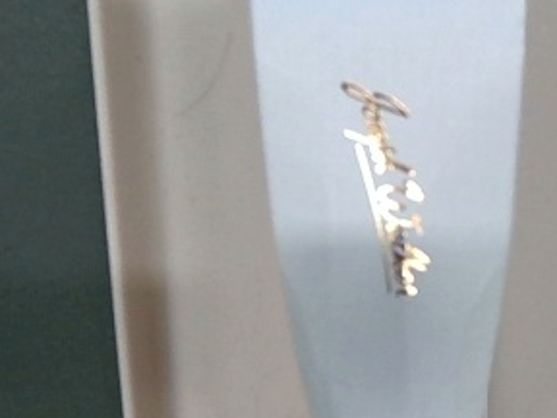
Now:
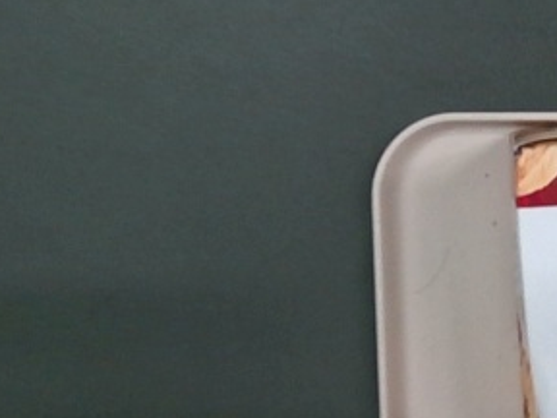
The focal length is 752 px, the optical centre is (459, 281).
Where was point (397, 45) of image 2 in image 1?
out of view
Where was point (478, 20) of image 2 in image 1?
out of view
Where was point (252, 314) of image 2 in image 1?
out of view
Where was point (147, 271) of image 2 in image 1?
out of view
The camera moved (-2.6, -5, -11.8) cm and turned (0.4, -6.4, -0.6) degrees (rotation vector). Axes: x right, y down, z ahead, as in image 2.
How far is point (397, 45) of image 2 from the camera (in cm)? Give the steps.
Same point in image 1: out of view, so can't triangulate
Depth ≈ 29.6 cm
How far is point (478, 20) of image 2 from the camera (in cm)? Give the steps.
Same point in image 1: out of view, so can't triangulate
Depth ≈ 29.1 cm
